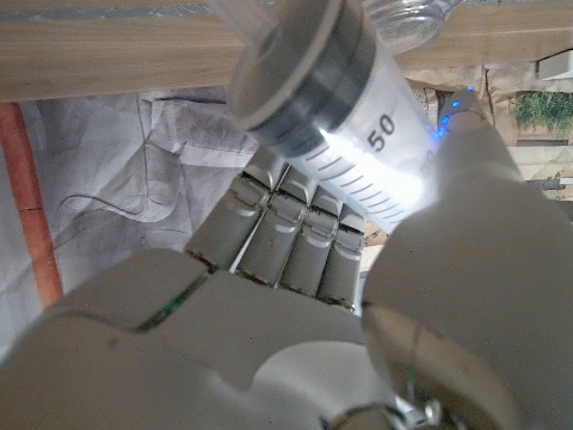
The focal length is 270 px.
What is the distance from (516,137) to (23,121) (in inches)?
40.34

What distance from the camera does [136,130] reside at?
21.17 inches

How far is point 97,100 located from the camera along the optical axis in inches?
20.62

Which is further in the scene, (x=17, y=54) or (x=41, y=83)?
(x=41, y=83)

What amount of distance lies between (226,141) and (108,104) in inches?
8.19

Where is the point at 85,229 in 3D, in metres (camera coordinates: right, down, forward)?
(-0.372, 0.027, 0.546)

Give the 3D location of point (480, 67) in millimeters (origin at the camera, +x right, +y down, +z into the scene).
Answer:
(462, -324, 597)

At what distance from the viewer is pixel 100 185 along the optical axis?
54.1 cm

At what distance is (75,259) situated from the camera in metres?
0.549

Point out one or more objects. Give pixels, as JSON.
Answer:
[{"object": "syringe barrel", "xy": [334, 114]}]

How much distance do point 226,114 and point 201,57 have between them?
0.492ft

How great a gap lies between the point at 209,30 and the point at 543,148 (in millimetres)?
815

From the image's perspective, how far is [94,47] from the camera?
34.6 cm

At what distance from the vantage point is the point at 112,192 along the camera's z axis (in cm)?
54.4

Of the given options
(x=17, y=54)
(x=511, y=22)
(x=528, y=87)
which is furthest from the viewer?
(x=528, y=87)

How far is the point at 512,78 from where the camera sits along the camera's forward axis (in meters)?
0.605

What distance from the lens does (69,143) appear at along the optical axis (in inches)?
20.86

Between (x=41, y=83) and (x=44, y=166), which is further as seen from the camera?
(x=44, y=166)
